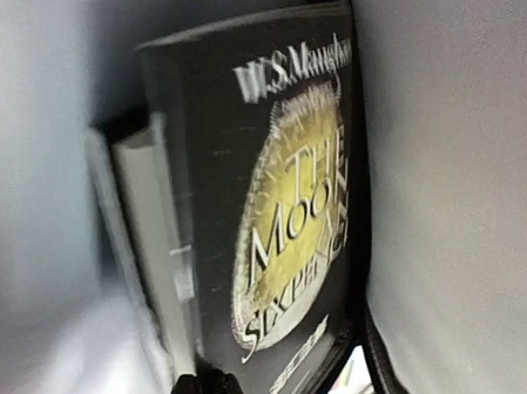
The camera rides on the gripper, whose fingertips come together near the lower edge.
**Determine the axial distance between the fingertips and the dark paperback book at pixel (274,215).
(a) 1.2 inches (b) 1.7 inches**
(a) 1.2 inches

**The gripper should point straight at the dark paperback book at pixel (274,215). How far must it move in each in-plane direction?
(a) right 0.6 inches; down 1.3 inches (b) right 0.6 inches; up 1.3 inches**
(b) right 0.6 inches; up 1.3 inches

